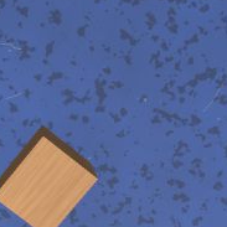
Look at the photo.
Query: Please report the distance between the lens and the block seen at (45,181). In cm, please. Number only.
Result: 25.4
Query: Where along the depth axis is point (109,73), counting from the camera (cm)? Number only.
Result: 28.7
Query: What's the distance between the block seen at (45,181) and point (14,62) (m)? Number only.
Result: 0.070
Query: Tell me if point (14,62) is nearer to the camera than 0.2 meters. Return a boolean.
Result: False
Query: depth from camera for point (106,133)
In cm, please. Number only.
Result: 29.2
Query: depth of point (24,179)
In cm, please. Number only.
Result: 25.2
